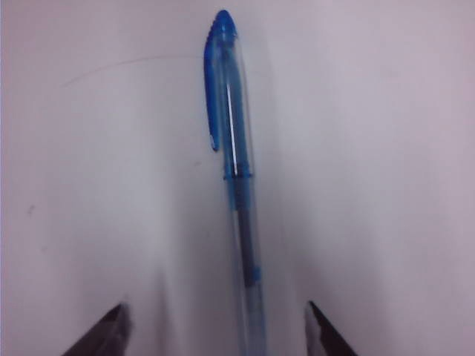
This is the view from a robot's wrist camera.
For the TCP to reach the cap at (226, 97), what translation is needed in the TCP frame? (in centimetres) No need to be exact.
0 right, 4 up and 7 forward
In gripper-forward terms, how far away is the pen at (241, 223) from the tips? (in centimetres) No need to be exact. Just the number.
5
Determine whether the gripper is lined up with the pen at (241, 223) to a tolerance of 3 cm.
Yes
